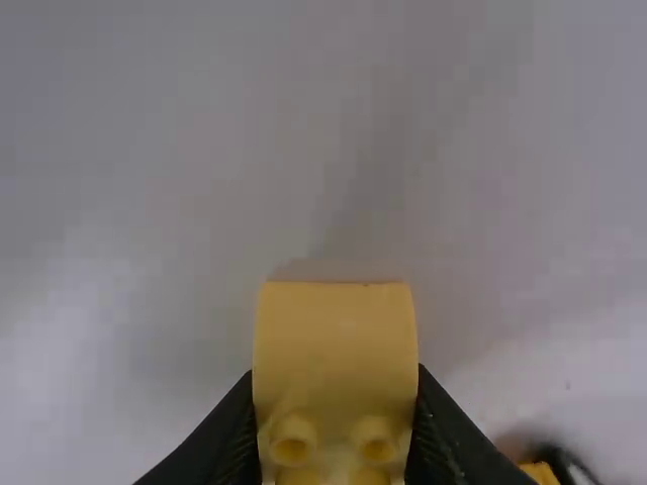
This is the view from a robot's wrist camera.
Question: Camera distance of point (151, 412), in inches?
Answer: about 4.1 inches

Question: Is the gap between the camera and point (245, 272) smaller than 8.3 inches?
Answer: yes

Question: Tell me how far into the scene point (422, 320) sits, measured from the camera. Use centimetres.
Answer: about 9.3 centimetres

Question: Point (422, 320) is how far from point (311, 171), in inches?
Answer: about 1.8 inches

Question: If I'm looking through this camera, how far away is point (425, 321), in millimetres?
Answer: about 94 millimetres

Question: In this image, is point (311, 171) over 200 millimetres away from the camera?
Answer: no

